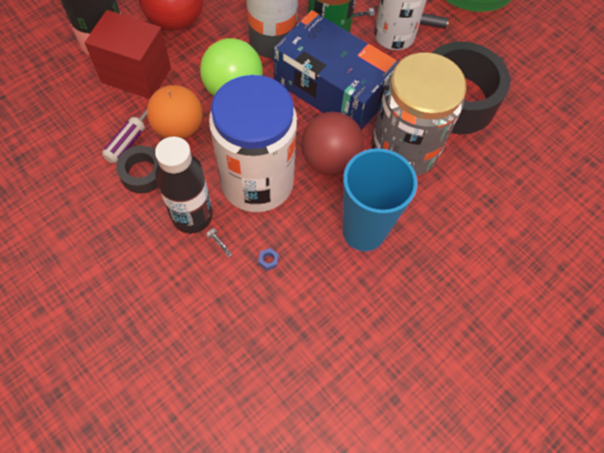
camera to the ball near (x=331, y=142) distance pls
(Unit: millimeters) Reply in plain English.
The depth is 604 millimetres.

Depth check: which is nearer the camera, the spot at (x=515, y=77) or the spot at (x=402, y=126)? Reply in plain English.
Closer: the spot at (x=402, y=126)

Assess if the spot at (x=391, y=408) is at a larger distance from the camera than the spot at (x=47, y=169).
no

